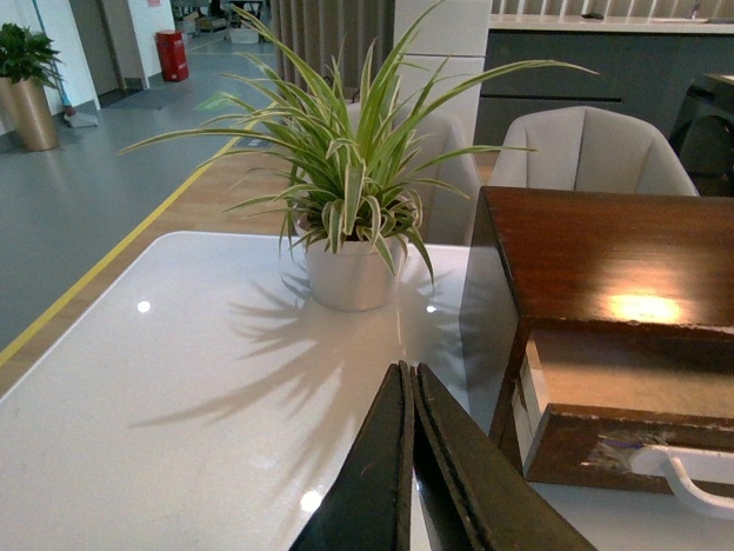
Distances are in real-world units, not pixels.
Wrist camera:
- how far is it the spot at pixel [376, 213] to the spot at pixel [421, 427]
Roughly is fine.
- 40 cm.
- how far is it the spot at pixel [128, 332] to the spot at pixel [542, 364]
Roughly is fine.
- 51 cm.
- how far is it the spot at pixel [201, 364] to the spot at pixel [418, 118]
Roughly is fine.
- 39 cm.
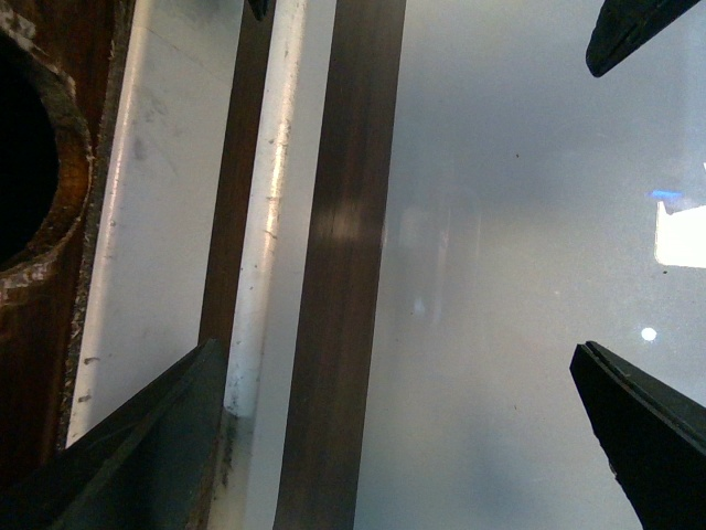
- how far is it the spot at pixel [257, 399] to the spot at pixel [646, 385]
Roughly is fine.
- 7 cm.
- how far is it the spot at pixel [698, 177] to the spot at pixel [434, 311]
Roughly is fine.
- 14 cm.
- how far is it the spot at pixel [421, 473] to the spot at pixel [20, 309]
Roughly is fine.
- 22 cm.
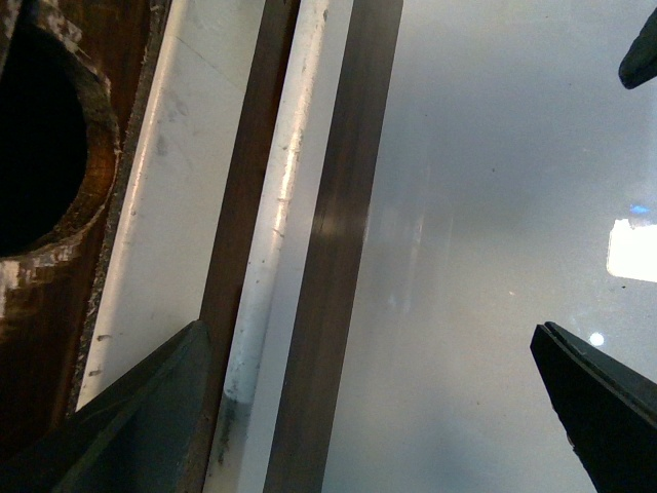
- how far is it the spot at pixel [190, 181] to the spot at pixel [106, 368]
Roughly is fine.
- 5 cm.
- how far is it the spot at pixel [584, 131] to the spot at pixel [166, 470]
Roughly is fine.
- 26 cm.
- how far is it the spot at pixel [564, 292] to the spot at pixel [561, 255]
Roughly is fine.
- 2 cm.
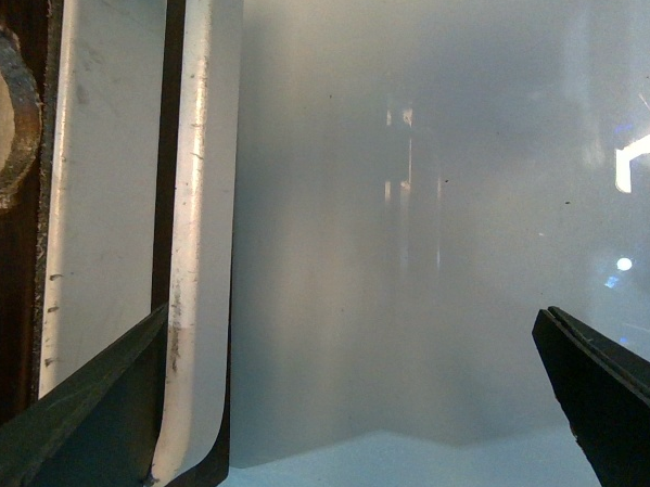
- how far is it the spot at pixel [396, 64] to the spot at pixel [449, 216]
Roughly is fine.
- 10 cm.
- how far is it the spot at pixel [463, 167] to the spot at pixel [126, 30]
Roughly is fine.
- 18 cm.
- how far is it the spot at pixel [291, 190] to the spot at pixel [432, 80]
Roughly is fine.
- 10 cm.
